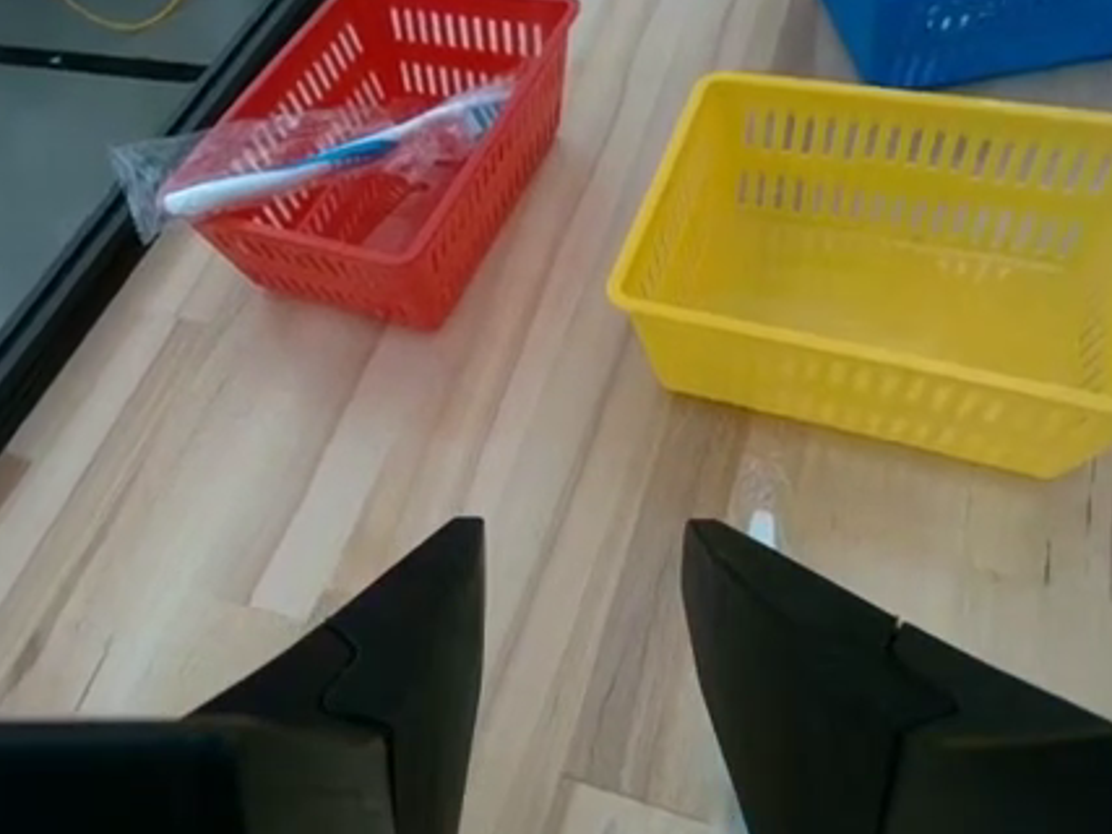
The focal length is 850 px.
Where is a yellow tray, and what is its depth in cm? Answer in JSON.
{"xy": [923, 254], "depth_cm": 30.7}
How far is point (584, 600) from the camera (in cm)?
25.8
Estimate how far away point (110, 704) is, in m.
0.26
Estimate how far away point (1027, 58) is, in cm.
34.3
